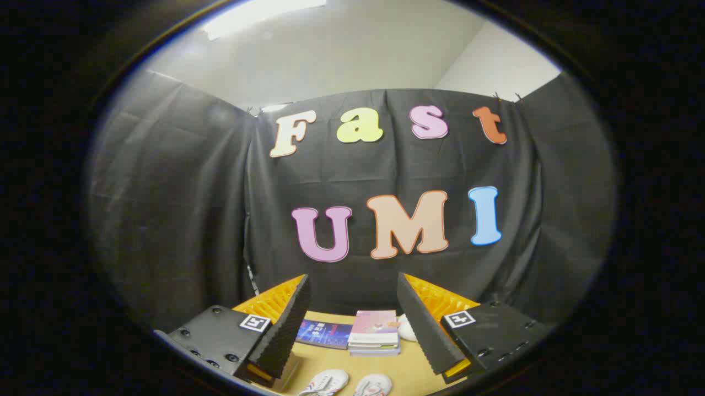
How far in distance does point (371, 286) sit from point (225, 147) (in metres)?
1.16

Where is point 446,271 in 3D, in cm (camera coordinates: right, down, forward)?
(42.9, 38.5, 68.5)

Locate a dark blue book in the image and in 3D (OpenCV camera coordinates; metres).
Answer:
(323, 334), at (-0.111, 0.570, 0.474)

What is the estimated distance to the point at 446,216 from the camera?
72.6 centimetres

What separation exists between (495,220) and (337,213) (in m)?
0.77

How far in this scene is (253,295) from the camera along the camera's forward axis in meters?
0.82

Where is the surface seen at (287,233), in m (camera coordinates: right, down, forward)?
(-0.347, 0.212, 0.900)

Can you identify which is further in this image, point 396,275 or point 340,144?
point 340,144

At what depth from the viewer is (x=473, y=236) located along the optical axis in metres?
0.68

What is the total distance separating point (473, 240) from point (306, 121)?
3.735ft

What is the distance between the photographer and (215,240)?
0.71m

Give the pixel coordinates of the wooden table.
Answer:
(410,369)

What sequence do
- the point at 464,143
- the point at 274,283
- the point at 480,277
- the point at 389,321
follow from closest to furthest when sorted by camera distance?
1. the point at 389,321
2. the point at 480,277
3. the point at 464,143
4. the point at 274,283

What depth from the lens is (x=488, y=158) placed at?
0.71m

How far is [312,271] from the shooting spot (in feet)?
2.77

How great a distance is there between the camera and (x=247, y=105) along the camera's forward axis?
1179 mm

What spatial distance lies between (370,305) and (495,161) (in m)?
1.06

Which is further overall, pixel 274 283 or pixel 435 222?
pixel 274 283

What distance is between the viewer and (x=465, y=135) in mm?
760
